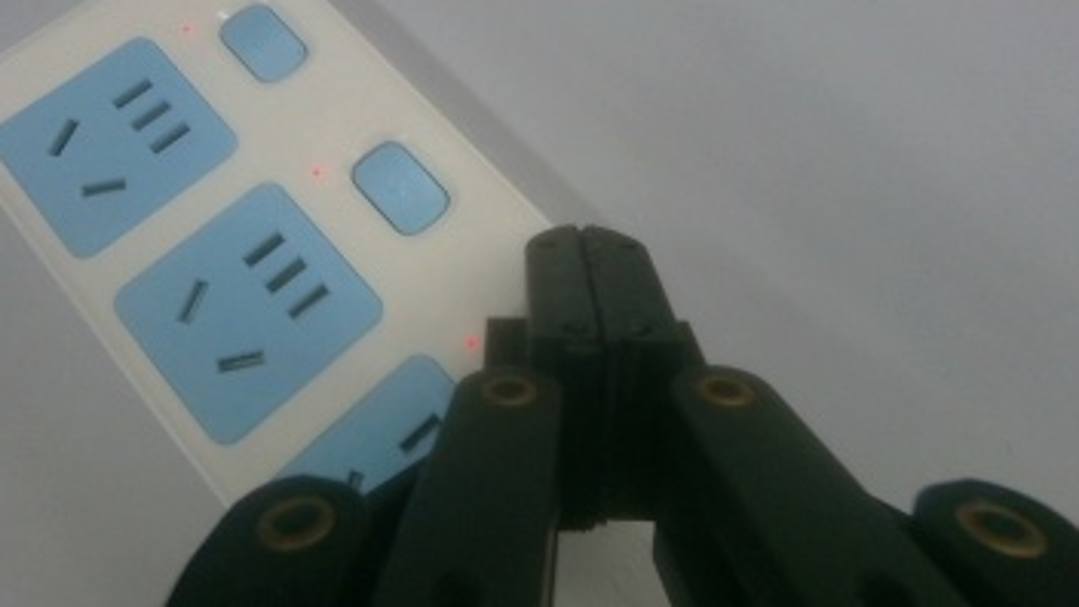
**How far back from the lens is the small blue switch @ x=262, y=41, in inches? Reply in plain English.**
The z-distance from the camera to the small blue switch @ x=262, y=41 is 5.1 in.

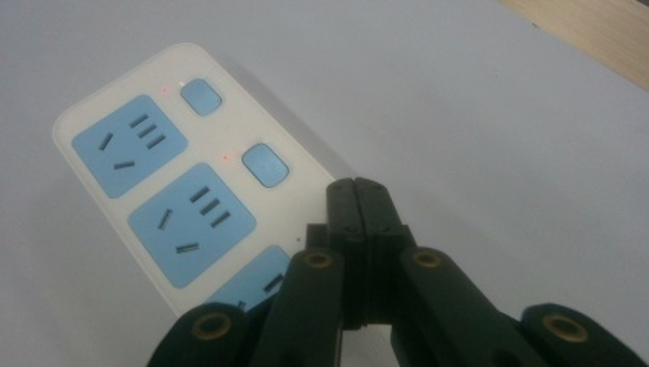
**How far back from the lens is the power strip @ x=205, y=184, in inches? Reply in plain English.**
The z-distance from the camera to the power strip @ x=205, y=184 is 4.8 in.

